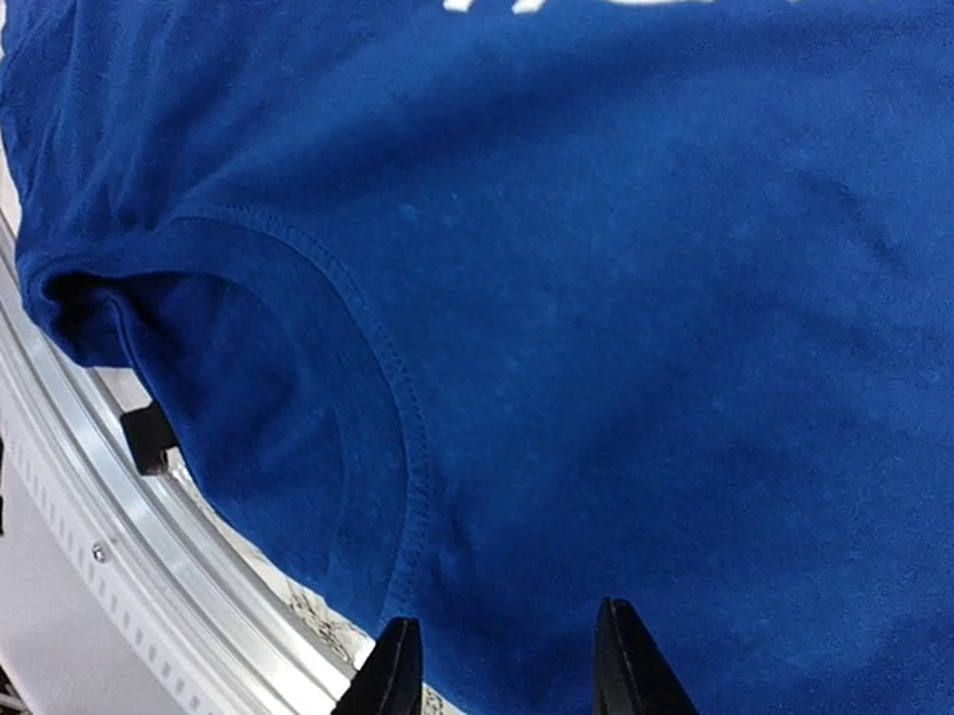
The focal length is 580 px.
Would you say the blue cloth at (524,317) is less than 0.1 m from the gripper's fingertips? yes
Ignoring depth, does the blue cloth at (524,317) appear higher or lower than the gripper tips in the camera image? higher
